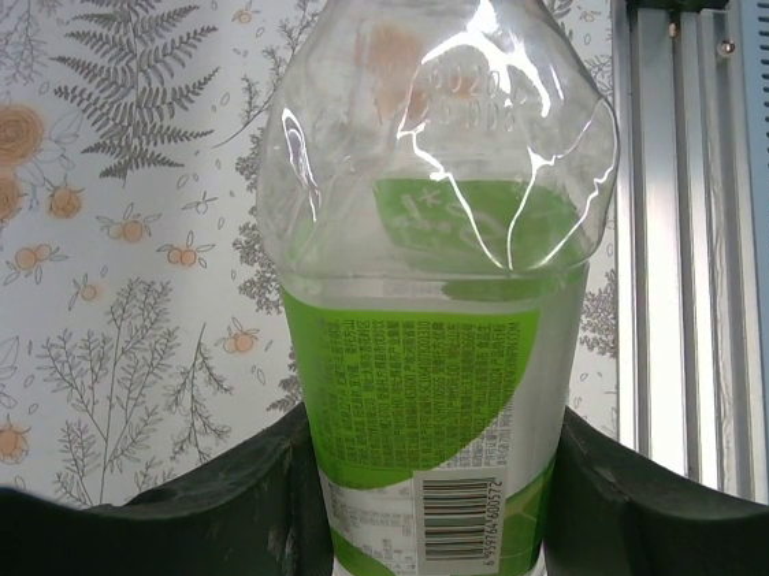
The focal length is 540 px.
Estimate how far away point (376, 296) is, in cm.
7.6
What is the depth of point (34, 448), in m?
0.288
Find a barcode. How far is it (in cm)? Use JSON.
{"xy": [460, 506], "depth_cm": 10.0}
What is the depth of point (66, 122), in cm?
32.3
